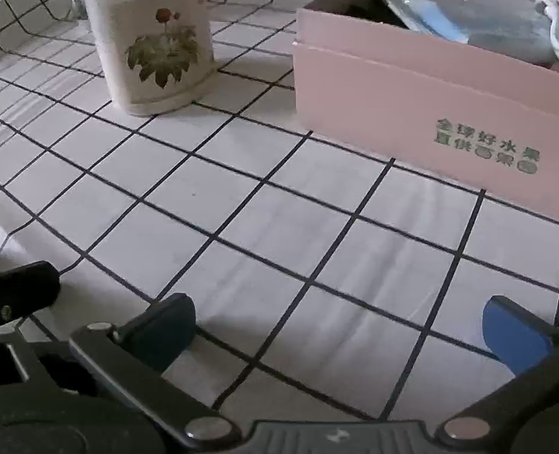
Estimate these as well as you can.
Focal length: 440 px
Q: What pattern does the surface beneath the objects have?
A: The surface is white with a grid of dark lines.
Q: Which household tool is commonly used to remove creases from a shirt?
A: A clothes iron
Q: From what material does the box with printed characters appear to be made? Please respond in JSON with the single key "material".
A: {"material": "cardboard"}
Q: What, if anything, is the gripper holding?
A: The gripper is not holding anything.
Q: What depth would a depth sensor at the camera report for the spot at (474, 16)?
A: Roughly 18.3 cm.
